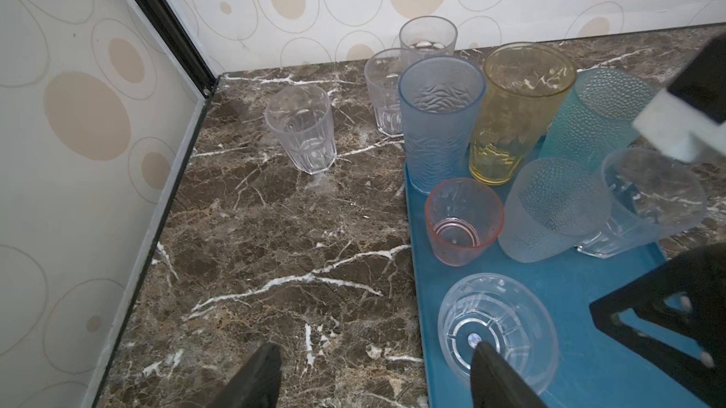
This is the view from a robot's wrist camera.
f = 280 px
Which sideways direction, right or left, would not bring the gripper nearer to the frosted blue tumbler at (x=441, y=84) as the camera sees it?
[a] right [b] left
[b] left

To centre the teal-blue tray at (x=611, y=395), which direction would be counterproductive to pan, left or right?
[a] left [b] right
[a] left

